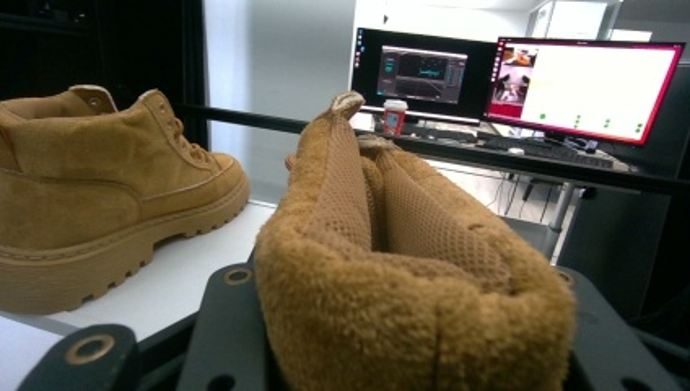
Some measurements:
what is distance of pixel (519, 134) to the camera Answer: 1.518 meters
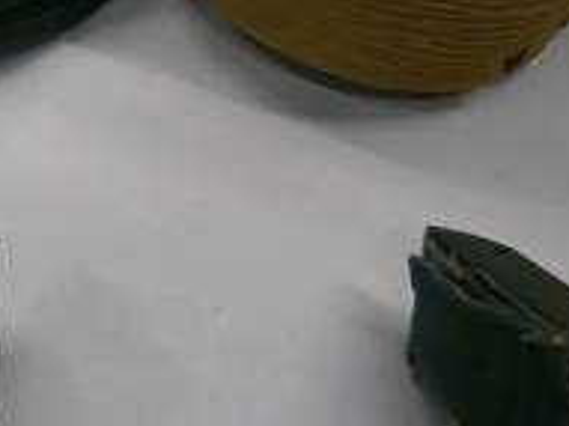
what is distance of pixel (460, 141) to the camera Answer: 0.141 meters
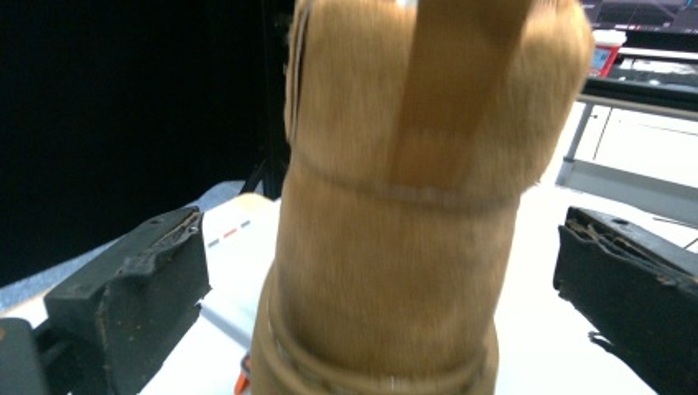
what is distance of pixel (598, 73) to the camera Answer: 0.982 meters
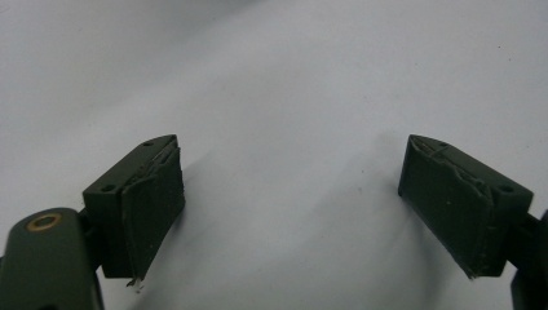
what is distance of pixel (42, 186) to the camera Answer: 0.102 meters
